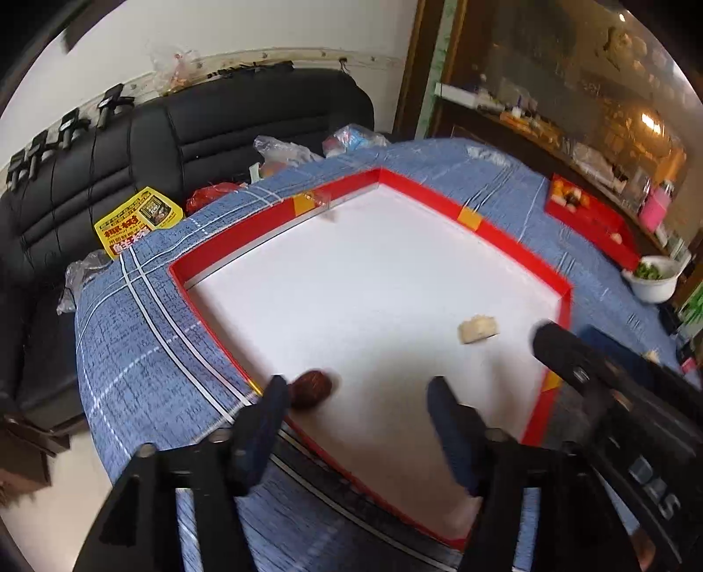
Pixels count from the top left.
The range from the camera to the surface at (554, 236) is 0.329 m.
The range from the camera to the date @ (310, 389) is 0.136 m.
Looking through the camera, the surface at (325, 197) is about 0.248 m away.
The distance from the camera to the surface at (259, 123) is 0.803 m.
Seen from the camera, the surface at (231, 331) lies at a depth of 0.164 m.
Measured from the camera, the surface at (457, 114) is 0.831 m away.
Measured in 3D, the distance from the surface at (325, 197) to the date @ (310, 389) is 0.189 m.
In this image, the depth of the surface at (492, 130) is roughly 0.726 m.
